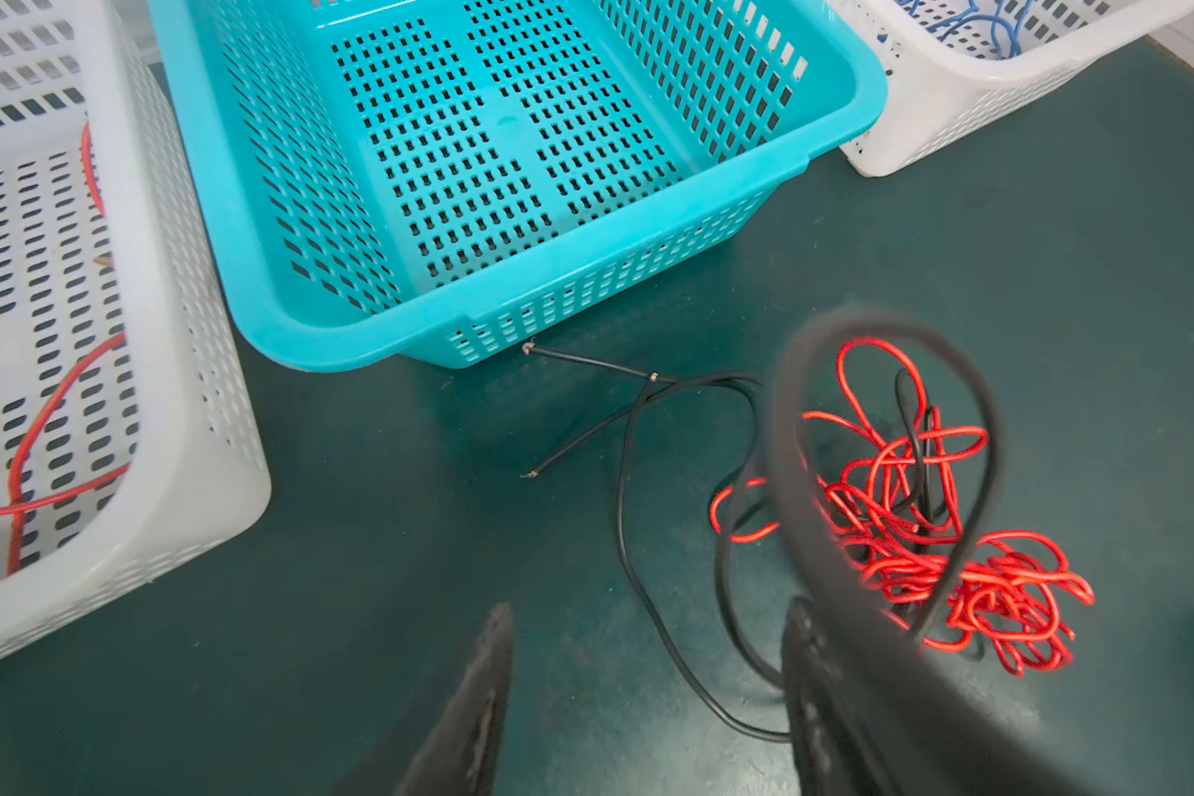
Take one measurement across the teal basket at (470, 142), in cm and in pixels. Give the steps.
True size ≈ 21.9 cm
Opposite edges: (192, 167), (805, 167)
Size in pixels = 805 - 192 = 613 px
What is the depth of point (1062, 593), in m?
0.22
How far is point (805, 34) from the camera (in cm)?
21.5
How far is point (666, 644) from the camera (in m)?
0.21
